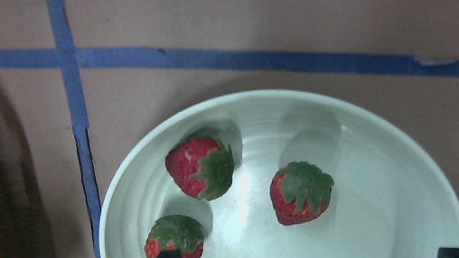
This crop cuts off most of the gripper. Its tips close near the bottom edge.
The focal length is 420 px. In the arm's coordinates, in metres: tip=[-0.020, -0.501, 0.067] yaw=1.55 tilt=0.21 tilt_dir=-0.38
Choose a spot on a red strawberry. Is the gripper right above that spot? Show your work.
Red strawberry: pixel (300, 189)
Where the gripper would land: (311, 195)
Offset right in the picture ≈ -0.005 m
Offset up in the picture ≈ 0.003 m
Picture right, in the arm's axes = (cos(yaw), sin(yaw)) = (cos(1.55), sin(1.55)) = (0.021, 1.000)
Picture up, in the arm's axes = (-sin(yaw), cos(yaw)) = (-1.000, 0.021)
Move = offset right · picture right + offset up · picture up = -0.005 · (0.021, 1.000) + 0.003 · (-1.000, 0.021) = (-0.003, -0.005) m
New position = tip + move = (-0.020, -0.501) + (-0.003, -0.005) = (-0.023, -0.506) m
Distance to move = √((-0.003)² + (-0.005)²) = 0.006 m
Lined up (within 0.02 m)? 0.006 < 0.02, so yes
